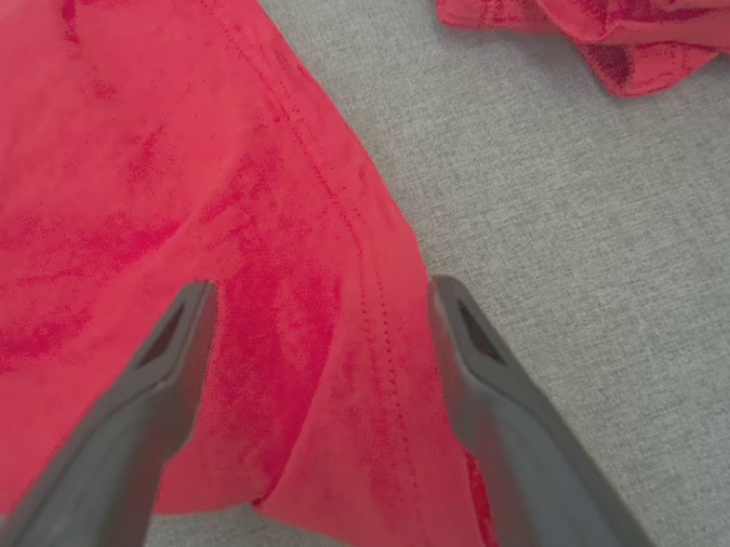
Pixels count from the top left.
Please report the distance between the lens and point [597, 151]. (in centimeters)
18.1 cm

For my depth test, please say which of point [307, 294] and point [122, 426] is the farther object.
point [307, 294]

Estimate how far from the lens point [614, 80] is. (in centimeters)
18.2 cm

